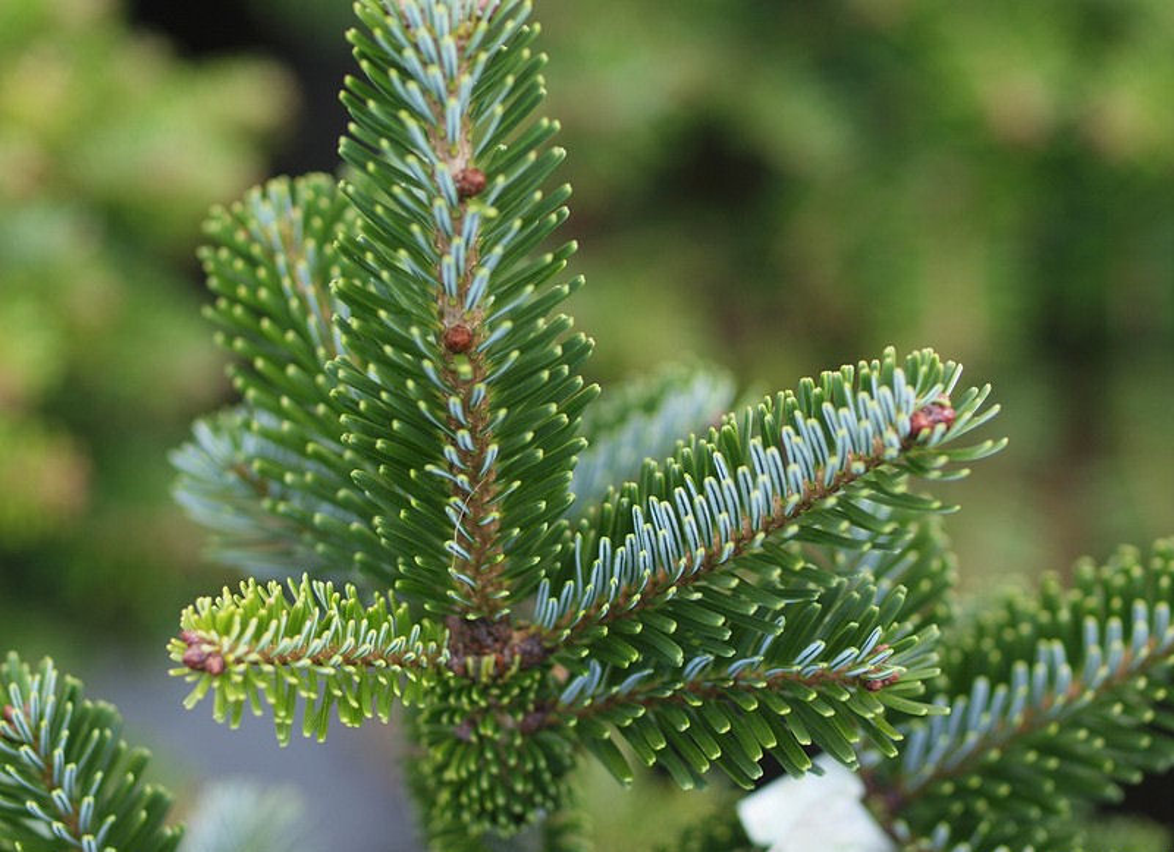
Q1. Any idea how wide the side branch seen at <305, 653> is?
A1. 2.0 centimetres

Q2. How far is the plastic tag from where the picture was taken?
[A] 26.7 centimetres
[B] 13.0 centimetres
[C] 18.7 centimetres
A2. A

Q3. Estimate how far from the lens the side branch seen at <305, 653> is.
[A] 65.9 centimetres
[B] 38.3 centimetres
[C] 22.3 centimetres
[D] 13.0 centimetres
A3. C

